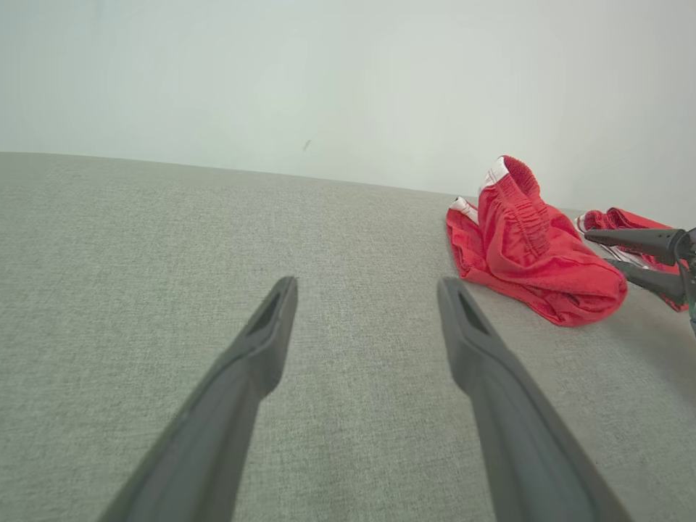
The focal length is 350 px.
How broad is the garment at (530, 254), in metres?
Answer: ~0.136 metres
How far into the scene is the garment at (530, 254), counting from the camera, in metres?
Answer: ~0.286 metres
